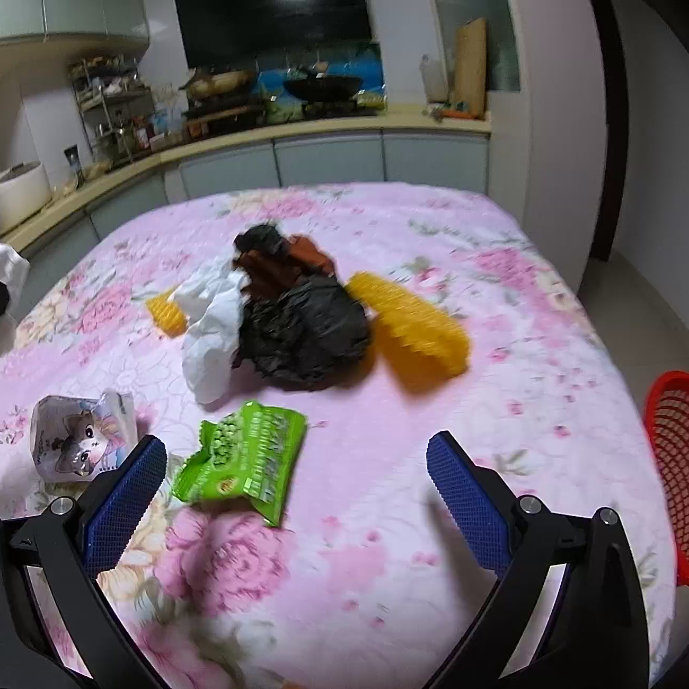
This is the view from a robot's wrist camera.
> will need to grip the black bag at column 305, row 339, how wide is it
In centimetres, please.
I'd estimate 7.2cm.
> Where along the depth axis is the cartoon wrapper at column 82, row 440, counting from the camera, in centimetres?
About 15.4cm.
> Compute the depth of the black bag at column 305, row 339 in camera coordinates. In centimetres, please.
Somewhere near 17.4cm.
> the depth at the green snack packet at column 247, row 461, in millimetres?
Approximately 134mm.
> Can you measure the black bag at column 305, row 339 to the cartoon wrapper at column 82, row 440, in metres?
I get 0.142m.
